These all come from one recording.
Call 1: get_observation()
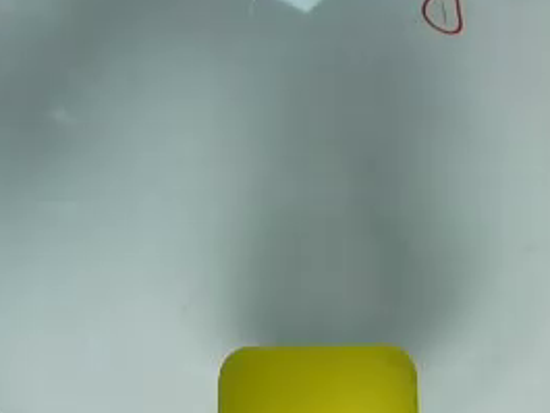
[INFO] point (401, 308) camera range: 184mm
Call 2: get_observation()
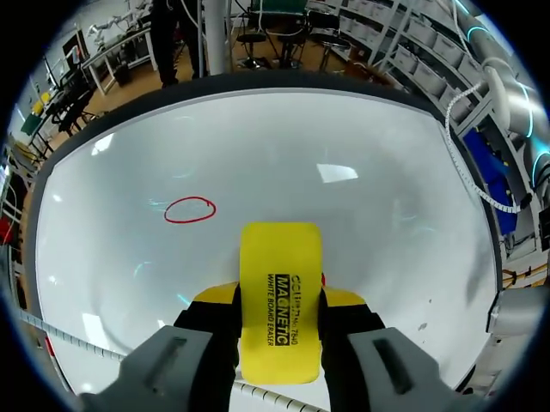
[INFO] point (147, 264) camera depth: 114mm
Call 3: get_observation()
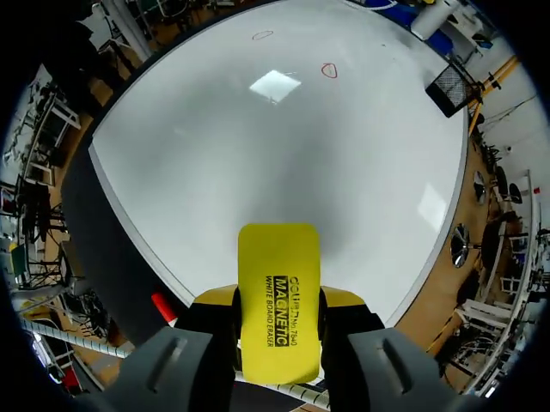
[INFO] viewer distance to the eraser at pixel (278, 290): 89mm
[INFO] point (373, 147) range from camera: 182mm
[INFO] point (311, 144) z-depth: 181mm
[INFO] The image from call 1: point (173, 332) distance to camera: 192mm
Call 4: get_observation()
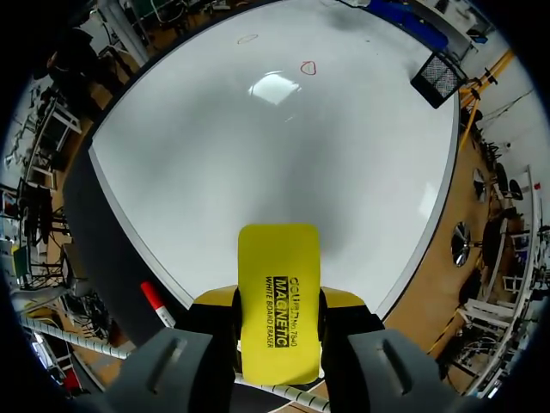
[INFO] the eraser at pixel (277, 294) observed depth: 90mm
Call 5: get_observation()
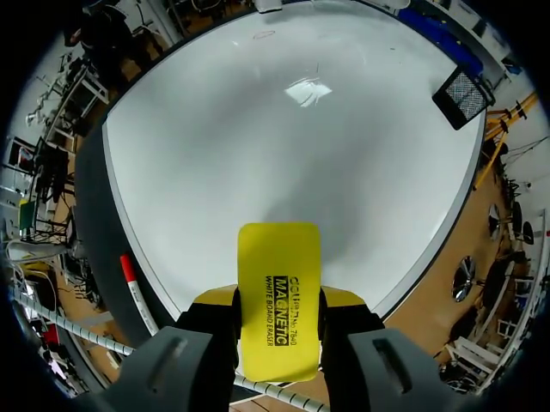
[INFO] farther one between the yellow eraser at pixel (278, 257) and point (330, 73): point (330, 73)
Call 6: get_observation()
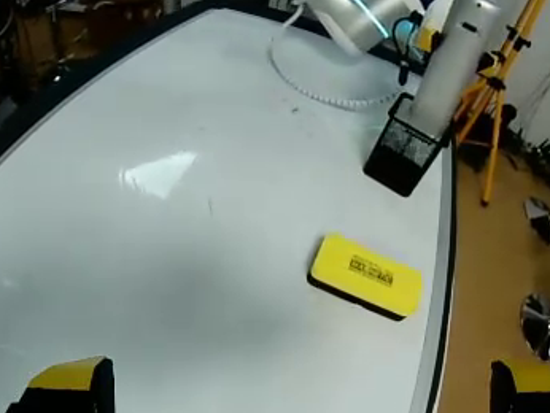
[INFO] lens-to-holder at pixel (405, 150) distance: 380mm
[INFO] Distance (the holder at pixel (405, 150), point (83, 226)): 377mm
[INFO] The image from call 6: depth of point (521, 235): 1540mm
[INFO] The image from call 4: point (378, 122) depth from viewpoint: 194mm
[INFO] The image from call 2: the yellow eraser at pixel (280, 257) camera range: 96mm
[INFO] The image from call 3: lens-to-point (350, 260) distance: 167mm
